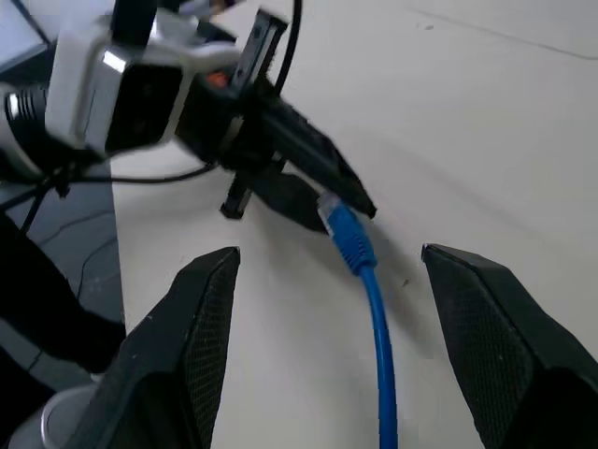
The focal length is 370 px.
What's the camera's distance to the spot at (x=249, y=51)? It's 172 mm away.
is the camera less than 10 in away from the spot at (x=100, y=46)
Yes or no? Yes.
